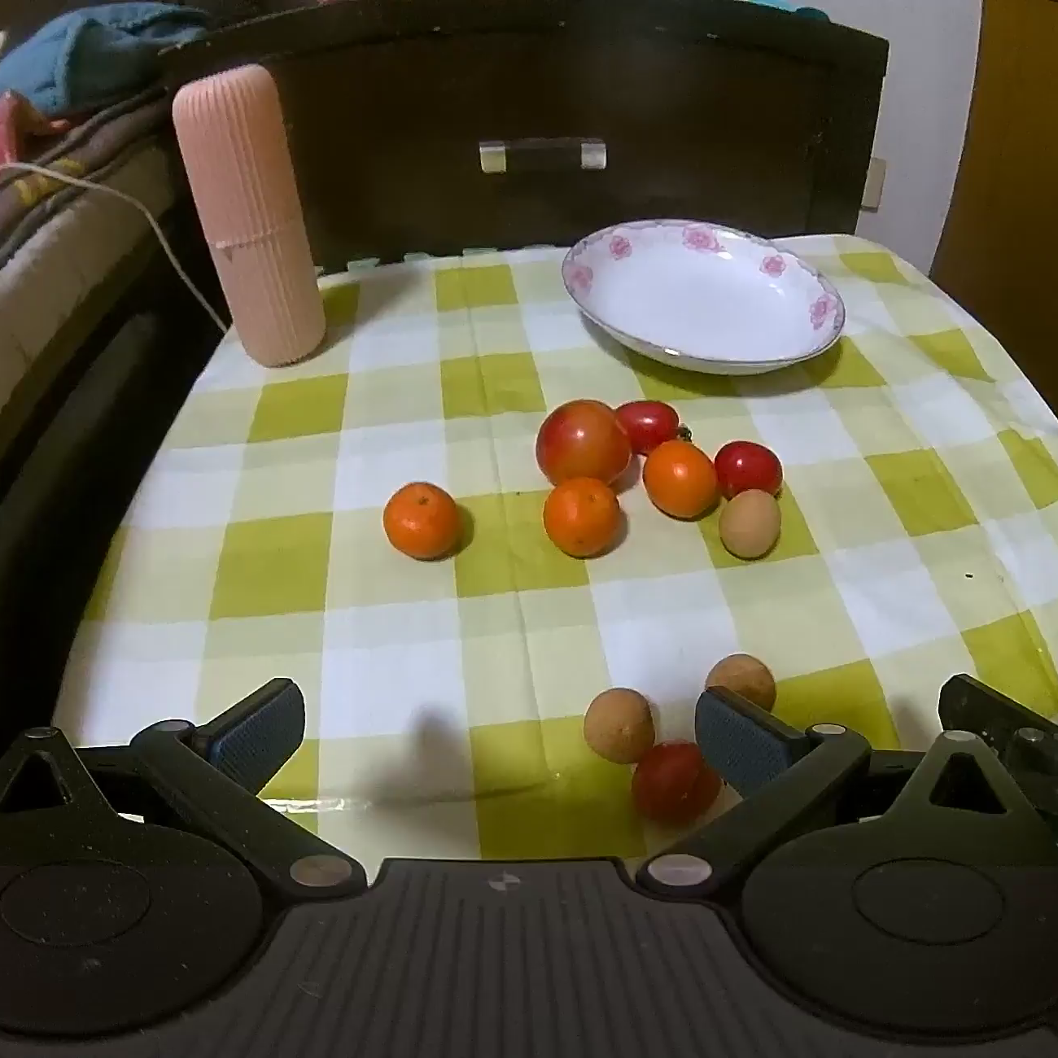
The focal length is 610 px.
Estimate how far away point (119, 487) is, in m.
0.303
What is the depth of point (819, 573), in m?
0.249
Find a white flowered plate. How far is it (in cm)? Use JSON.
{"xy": [697, 295], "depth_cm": 37.6}
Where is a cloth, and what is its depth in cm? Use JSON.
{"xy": [950, 538], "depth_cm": 25.4}
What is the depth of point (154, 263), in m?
0.368
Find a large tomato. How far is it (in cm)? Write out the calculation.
Pixel: (579, 439)
Endpoints: (536, 442), (629, 441)
Size in pixels = sqrt((629 - 536)^2 + (442 - 441)^2) = 93 px
Physical size ≈ 4.1 cm
Distance from the camera = focal length * physical size / size in pixels = 610 * 4.1 / 93 = 26.9 cm
